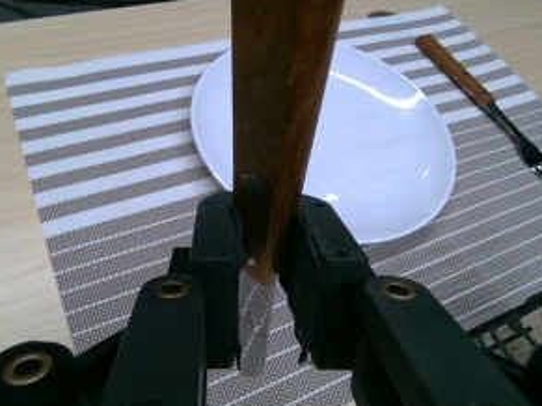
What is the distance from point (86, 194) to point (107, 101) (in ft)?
0.279

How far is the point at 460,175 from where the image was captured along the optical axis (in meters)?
0.335

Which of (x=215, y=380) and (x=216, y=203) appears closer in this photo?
(x=216, y=203)

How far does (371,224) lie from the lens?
277 millimetres

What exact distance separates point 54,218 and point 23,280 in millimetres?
42

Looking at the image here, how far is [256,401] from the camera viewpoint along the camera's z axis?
213 millimetres

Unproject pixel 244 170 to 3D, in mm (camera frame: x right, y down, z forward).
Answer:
(-6, -7, 88)

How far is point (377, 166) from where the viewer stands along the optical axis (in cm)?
31.3

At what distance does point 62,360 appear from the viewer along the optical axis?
0.057 m

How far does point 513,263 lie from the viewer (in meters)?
0.300

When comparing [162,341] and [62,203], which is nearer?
[162,341]

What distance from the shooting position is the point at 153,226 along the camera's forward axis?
0.251m

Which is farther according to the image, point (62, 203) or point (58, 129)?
point (58, 129)

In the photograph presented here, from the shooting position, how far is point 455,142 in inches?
13.96

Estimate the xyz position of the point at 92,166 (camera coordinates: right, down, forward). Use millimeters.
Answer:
(-121, -25, 264)

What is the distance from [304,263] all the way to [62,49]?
322mm

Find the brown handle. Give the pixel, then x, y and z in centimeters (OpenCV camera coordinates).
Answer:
[285,97], at (0.2, -1.7, 6.6)
